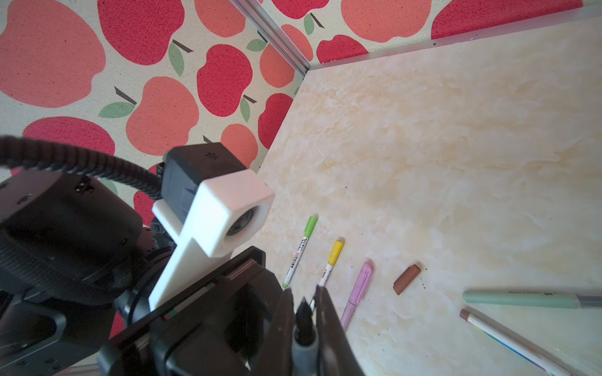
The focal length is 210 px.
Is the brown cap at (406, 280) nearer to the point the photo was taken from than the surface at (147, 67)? Yes.
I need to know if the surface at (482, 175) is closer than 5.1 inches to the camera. No.
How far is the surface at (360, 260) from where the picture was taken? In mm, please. 333 millimetres.
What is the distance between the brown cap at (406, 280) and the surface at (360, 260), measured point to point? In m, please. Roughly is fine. 0.08 metres.
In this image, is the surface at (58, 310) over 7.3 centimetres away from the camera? Yes.
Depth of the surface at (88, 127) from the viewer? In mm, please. 455 millimetres.
